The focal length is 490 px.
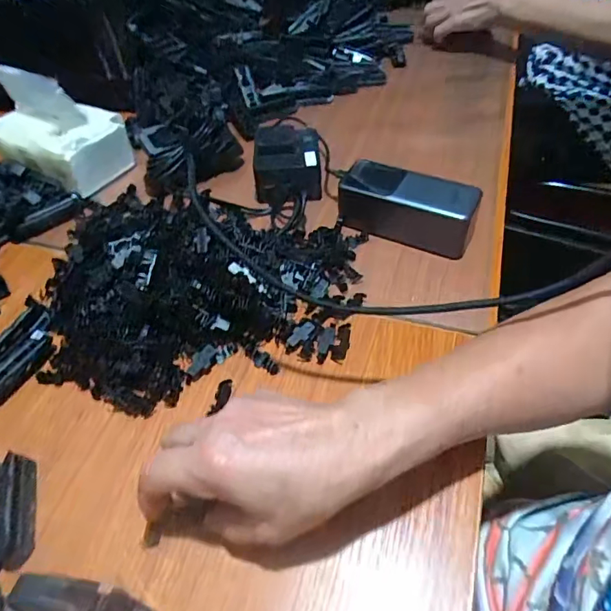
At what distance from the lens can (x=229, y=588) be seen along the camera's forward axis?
29.9 cm

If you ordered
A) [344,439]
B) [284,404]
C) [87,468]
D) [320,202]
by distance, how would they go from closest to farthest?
[344,439] < [284,404] < [87,468] < [320,202]

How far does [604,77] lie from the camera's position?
2.439 feet

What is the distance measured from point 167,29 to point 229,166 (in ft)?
1.178

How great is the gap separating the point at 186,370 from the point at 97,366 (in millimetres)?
70

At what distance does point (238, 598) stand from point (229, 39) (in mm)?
802

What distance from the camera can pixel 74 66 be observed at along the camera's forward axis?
670 mm

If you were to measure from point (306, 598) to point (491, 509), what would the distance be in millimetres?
407

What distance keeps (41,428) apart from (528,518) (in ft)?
1.265

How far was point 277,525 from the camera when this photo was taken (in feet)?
0.879

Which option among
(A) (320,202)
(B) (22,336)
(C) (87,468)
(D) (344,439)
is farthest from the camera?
(A) (320,202)

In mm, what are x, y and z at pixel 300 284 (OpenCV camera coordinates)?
(-5, -19, 430)

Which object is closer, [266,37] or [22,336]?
[22,336]

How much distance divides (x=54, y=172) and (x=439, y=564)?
531mm

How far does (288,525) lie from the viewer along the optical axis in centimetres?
26.7

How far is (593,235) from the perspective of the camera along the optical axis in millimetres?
869

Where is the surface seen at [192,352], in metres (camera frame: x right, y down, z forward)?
(-0.090, 0.037, 0.393)

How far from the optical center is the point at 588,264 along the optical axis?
34.82 inches

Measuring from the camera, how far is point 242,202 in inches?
23.21

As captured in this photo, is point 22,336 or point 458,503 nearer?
point 458,503

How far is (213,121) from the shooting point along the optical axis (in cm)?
55.1

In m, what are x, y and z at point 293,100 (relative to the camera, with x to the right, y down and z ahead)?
(-0.017, -0.289, 0.676)

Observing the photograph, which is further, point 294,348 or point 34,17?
point 34,17
